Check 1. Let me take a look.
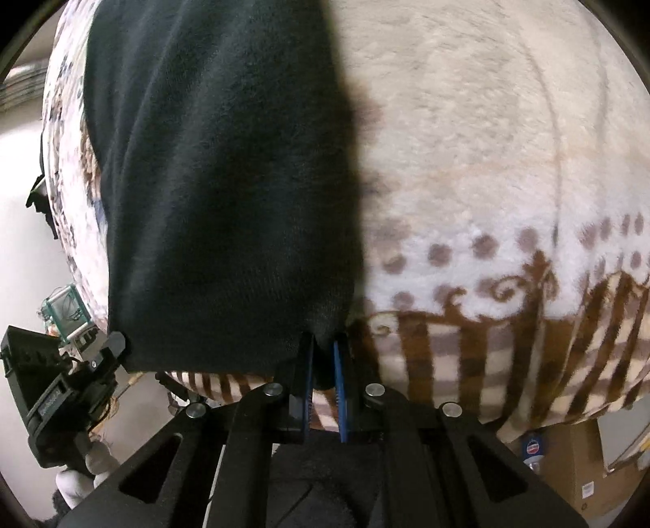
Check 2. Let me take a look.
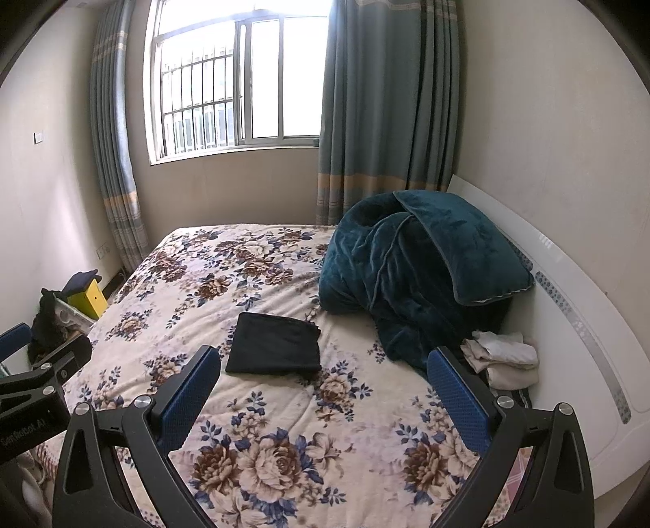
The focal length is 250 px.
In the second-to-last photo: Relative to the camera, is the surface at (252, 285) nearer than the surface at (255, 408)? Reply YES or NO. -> NO
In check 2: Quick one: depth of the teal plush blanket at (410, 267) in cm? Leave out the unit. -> 98.8
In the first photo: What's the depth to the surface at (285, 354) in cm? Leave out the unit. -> 11.2
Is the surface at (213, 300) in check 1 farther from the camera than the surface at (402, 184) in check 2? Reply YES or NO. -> NO
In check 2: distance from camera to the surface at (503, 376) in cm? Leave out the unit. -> 74.6
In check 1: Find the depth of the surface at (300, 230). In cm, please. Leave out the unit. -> 8.8
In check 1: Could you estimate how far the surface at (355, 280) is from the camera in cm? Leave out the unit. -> 9.4
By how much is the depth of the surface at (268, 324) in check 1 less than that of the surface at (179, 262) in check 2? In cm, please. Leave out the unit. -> 115.2
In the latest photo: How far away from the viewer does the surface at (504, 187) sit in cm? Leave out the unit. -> 95.8
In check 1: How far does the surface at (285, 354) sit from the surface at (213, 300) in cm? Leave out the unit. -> 4.3
